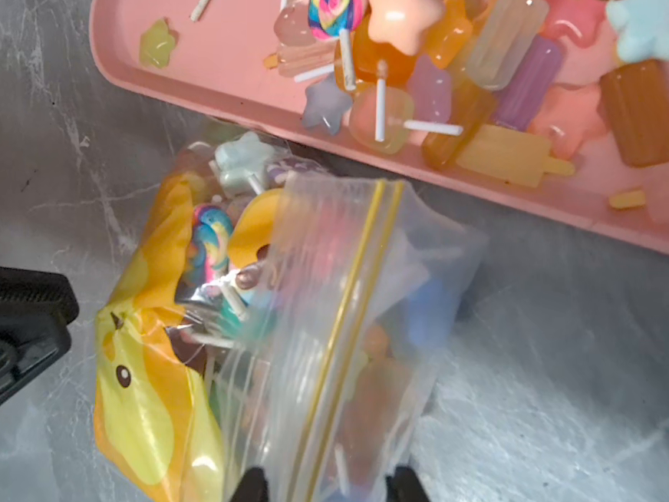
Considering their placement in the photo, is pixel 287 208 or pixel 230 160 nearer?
pixel 287 208

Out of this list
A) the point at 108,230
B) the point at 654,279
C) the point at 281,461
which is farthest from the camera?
the point at 108,230

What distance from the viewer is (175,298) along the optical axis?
6.80 inches

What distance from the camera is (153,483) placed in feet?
0.615

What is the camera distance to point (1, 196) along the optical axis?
302mm

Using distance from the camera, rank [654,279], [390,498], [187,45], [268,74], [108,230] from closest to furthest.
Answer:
[390,498], [654,279], [268,74], [187,45], [108,230]

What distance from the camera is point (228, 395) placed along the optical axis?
0.166 m

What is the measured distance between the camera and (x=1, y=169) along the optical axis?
0.993 ft

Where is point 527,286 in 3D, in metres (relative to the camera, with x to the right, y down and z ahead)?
(0.060, 0.010, 0.163)

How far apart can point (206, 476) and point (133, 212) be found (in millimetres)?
127

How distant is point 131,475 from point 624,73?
0.211 metres

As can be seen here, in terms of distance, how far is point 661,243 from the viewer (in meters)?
0.134

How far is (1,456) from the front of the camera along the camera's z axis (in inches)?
11.66

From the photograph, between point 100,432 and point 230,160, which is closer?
point 230,160

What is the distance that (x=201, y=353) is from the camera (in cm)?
17.4

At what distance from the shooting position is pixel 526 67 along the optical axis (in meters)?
0.154

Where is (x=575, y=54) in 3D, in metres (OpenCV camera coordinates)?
(0.072, -0.055, 0.151)

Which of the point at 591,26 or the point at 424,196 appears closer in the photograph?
the point at 591,26

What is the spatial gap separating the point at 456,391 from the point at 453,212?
0.055 meters

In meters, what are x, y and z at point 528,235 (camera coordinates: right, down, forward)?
(0.061, -0.005, 0.162)

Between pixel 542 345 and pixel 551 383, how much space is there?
1.1 cm

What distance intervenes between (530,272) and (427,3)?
0.083m

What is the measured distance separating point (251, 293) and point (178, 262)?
3.2 cm
